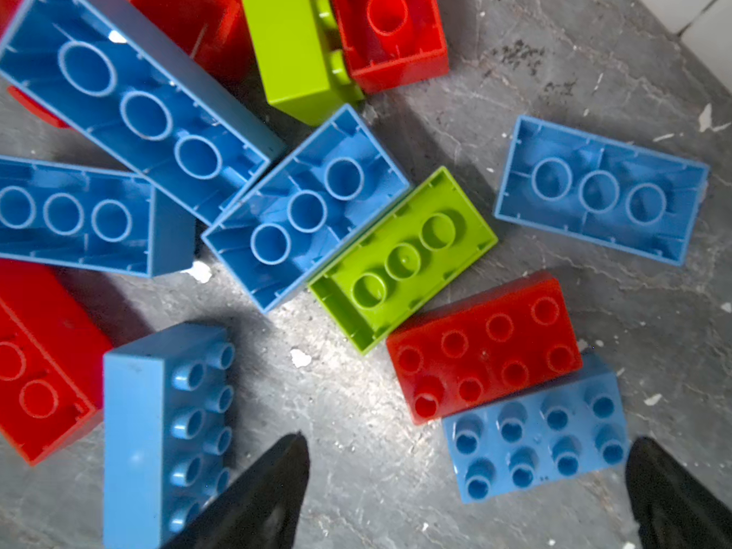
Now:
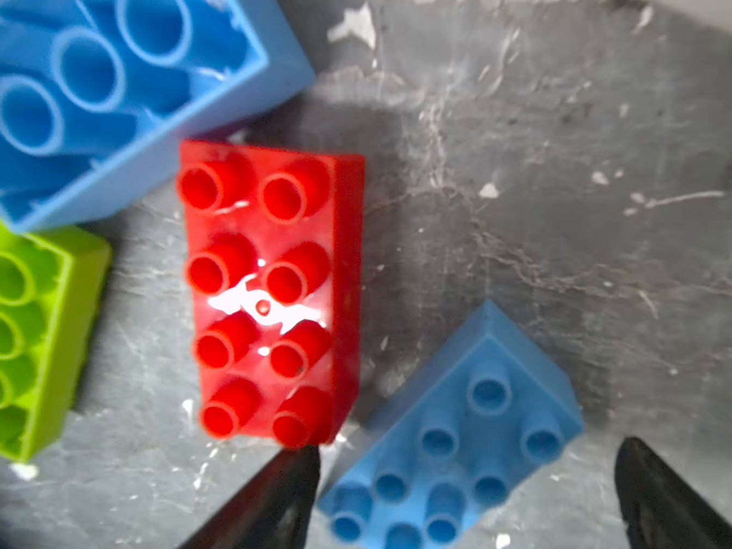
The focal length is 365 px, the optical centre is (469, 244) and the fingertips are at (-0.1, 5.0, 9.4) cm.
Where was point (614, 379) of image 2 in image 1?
out of view
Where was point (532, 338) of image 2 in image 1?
[711, 406]
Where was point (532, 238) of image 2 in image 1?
out of view
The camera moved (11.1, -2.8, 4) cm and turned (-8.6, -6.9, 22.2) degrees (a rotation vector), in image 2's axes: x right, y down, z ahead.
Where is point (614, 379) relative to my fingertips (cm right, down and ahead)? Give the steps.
Same point in image 1: out of view, so can't triangulate
Estimated depth ≈ 10.0 cm
Right of the camera ≈ 4.0 cm
Down from the camera ≈ 3.5 cm
From the fingertips = (right, down, depth) - fingertips = (4.0, 3.5, 10.0) - (-0.1, 5.0, 9.4) = (4.1, -1.5, 0.6) cm
If I closed now, would that point be between the fingertips? maybe
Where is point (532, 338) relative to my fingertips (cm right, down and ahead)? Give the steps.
Same point in image 1: (711, 406)
Lens distortion: small
With the camera's turn undone = (711, 406) rotated by (8.6, 6.9, -22.2) degrees = (806, 242)
Parallax in x = 806 - 532 = 274 px
Pixels from centre = 806 - 469 = 337 px
Depth = (focal length · move right - pixels from centre · move ahead) / parallax = (365 · 11.1 - 337 · 4) / 274 = (4051.5 - 1348) / 274 = 2703.5 / 274 = 9.9 cm
Right of the camera = (x - centre x) · depth / focal length = (532 - 469) · 9.9 / 365 = 1.7 cm
Down from the camera = (y - centre y) · depth / focal length = (338 - 244) · 9.9 / 365 = 2.5 cm
From the fingertips = (right, down, depth) - fingertips = (1.7, 2.5, 9.9) - (-0.1, 5.0, 9.4) = (1.8, -2.5, 0.5) cm
If I closed now, would that point be between the fingertips? no
